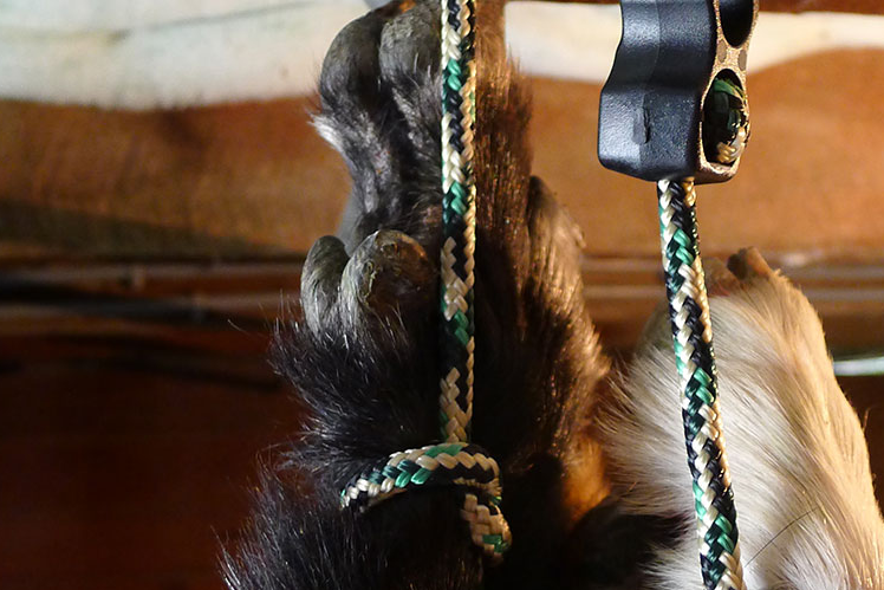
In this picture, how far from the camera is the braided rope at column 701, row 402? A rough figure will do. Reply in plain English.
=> Its depth is about 27cm.
